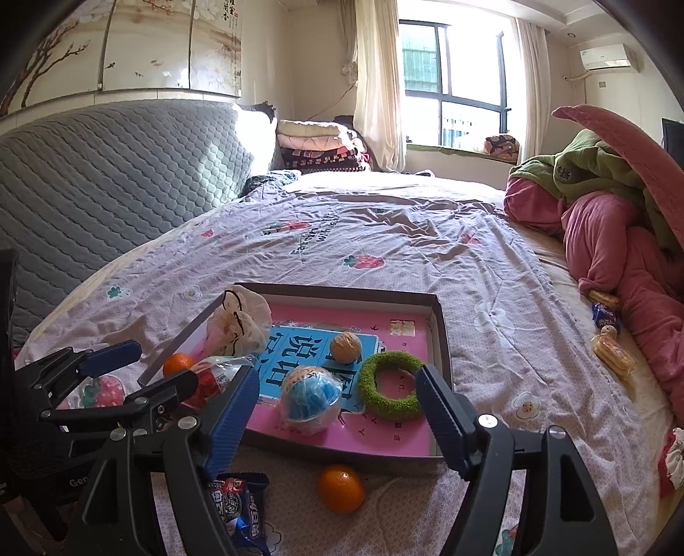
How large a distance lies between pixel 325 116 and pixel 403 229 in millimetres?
2392

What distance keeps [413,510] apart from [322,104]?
299.5 centimetres

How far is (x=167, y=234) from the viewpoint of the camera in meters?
0.737

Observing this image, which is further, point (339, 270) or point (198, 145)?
point (198, 145)

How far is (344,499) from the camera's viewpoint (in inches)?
5.39

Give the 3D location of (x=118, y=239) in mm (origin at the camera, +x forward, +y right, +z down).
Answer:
(593, -695, -188)

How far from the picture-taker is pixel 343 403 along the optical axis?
230 millimetres

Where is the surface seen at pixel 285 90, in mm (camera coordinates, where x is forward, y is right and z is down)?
(1998, -549, -2118)

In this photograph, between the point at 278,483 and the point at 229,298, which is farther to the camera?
the point at 229,298

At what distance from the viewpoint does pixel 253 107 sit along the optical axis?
4.722 ft

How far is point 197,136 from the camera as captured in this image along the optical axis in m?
0.891

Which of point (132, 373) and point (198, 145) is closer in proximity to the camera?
point (132, 373)

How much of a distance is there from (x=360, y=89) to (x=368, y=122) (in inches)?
15.12

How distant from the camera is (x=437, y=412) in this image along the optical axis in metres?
0.090

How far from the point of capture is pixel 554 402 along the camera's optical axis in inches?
7.70

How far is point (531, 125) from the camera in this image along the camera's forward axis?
1706 mm

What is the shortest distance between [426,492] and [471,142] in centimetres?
351.2

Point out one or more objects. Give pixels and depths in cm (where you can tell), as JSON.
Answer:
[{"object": "white bag", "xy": [237, 323], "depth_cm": 27.7}, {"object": "shallow box", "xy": [443, 338], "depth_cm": 26.3}, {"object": "orange", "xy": [178, 364]}, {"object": "cookie packet", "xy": [240, 509], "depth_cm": 13.1}, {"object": "blue wrapped ball", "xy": [310, 396], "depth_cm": 17.3}, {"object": "walnut", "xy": [345, 347], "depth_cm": 26.2}]
